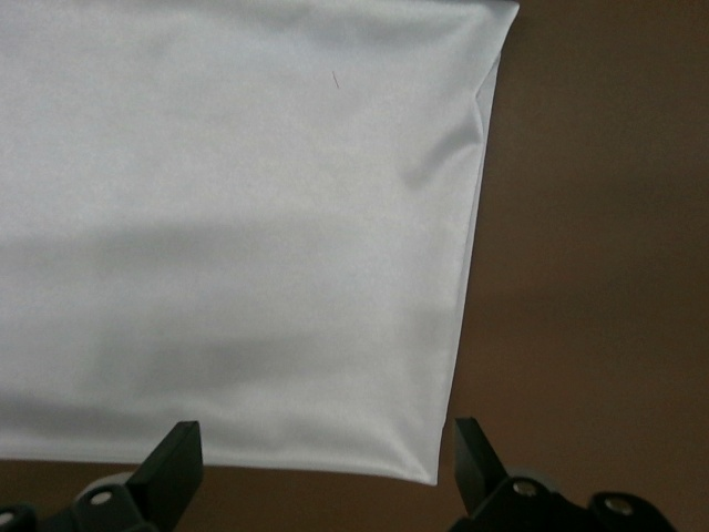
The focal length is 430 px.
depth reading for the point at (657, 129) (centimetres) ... 32.3
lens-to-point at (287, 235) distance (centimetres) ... 30.5
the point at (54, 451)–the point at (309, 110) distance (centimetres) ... 30.6
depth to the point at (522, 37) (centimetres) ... 30.2
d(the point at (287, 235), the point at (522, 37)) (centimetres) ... 21.9
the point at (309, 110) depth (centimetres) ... 29.2
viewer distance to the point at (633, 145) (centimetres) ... 32.3
